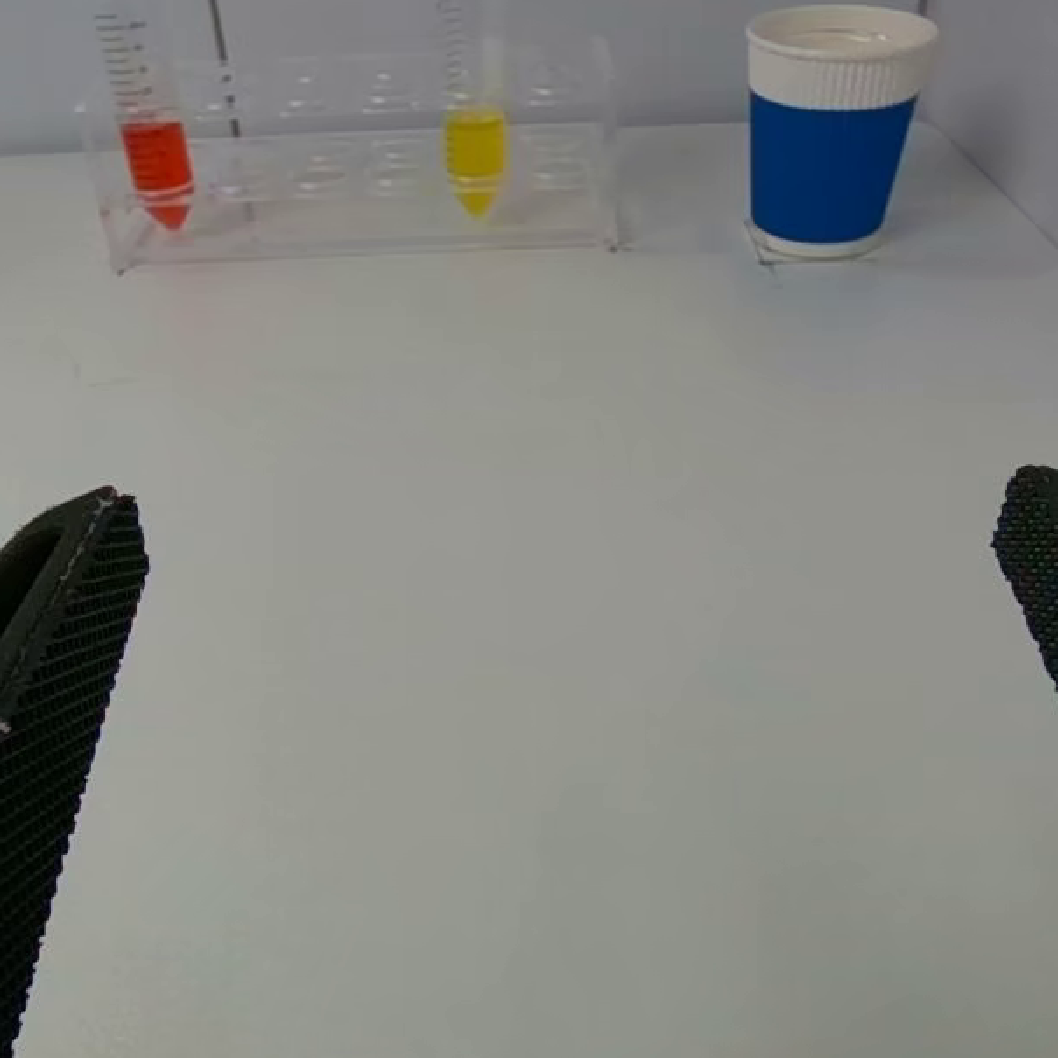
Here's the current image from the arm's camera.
If a cover slid in from the right edge of the image, would the test tube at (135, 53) be hidden after or before the blue-and-white cup? Answer in JSON.
=> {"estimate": "after"}
Which direction, right or left, should a viewer glance to move from the test tube over to the blue-and-white cup in this picture? Answer in JSON.
=> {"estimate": "right"}
